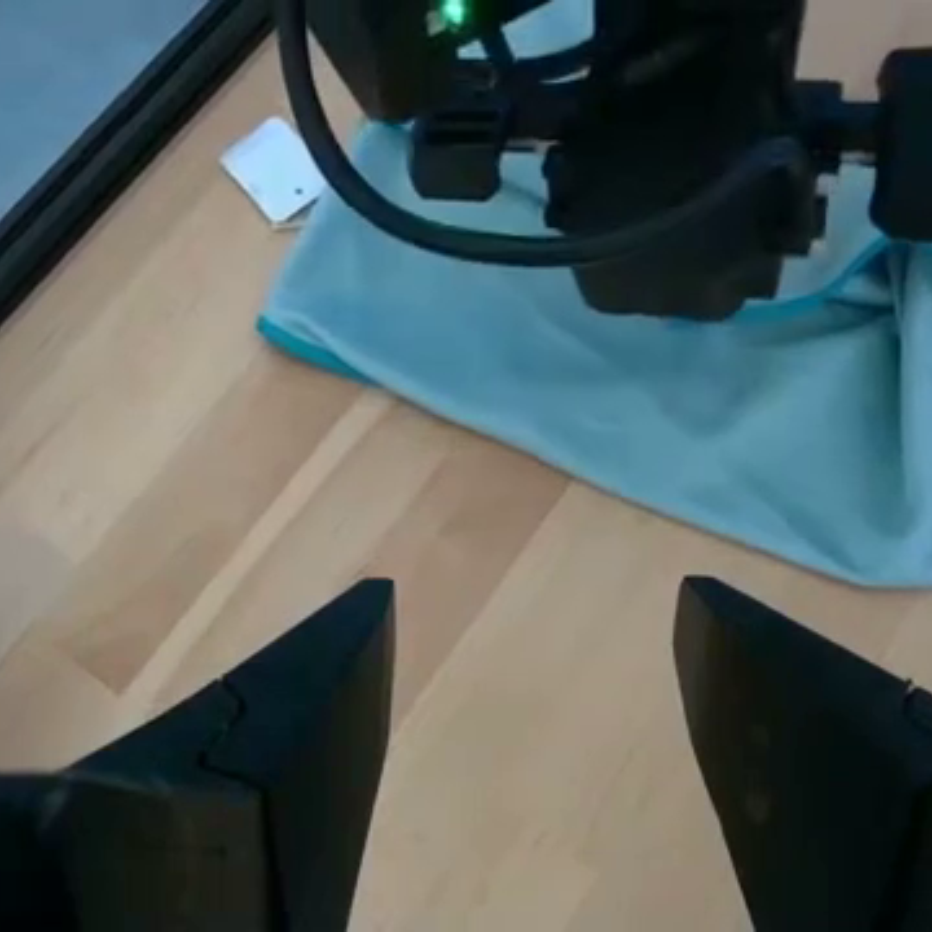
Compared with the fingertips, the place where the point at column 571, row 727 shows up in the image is lower.
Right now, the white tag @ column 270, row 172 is 322 mm from the gripper tips.
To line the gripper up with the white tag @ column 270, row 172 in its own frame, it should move 97 mm left and 55 mm up.
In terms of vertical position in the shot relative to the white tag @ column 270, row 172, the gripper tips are further down.
